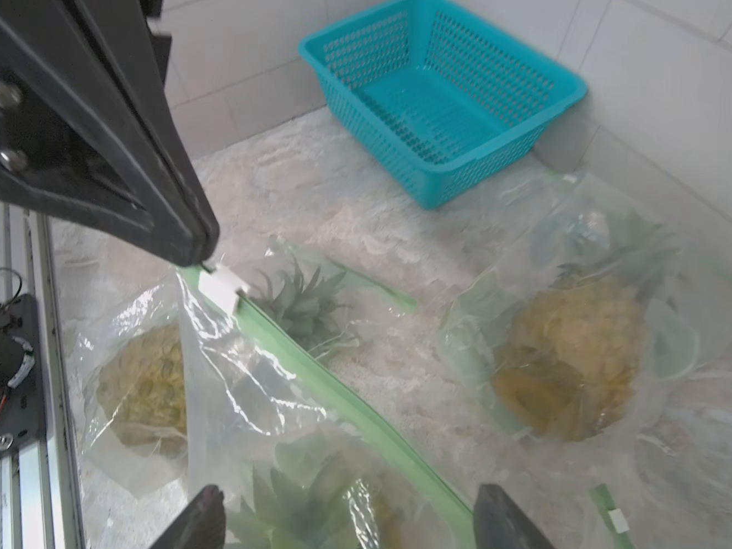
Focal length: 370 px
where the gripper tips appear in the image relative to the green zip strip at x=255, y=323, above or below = below
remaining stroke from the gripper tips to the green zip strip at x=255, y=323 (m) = 0.047
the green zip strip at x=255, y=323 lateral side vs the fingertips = left
